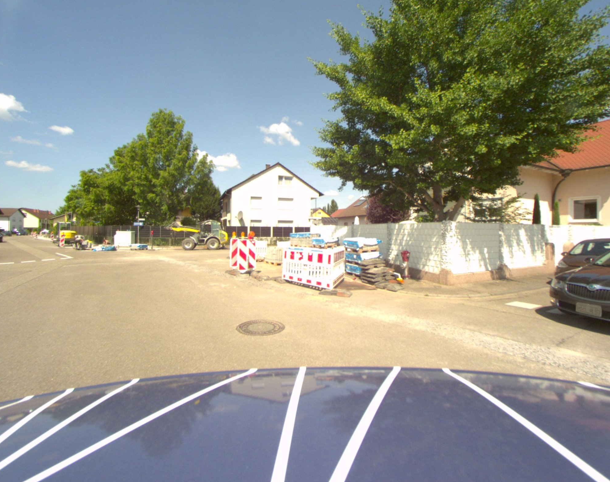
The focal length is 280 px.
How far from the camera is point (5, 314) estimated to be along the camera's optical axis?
17.7 feet

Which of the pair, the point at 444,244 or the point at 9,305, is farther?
the point at 444,244

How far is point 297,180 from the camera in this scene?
3450 cm

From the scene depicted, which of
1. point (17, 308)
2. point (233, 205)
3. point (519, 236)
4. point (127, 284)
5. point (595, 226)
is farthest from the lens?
point (233, 205)

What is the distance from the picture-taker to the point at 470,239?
8918 mm

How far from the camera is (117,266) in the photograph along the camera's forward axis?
12262 mm

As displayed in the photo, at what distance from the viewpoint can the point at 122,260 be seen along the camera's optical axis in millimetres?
15235

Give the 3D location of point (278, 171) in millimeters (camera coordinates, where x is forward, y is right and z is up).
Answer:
(33559, -3186, 8453)

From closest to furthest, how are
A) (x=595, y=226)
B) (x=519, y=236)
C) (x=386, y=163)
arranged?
(x=386, y=163) → (x=519, y=236) → (x=595, y=226)

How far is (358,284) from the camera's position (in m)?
9.75

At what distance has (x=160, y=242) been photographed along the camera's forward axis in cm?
2708

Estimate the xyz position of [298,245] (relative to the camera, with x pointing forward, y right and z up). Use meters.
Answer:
(15.19, -0.34, -0.22)

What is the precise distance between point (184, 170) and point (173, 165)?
1.03 metres

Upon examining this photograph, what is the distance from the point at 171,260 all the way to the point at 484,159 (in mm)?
14777

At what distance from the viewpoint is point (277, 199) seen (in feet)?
111

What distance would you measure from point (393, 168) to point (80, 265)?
14.1 m

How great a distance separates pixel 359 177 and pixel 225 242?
51.2ft

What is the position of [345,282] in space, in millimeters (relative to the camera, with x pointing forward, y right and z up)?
(10132, 1456, -1492)

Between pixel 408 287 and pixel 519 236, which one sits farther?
pixel 519 236

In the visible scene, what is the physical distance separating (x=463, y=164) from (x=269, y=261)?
29.7 ft

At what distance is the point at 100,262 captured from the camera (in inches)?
542

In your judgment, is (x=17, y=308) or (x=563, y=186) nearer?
(x=17, y=308)

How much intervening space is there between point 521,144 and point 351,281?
6536 mm
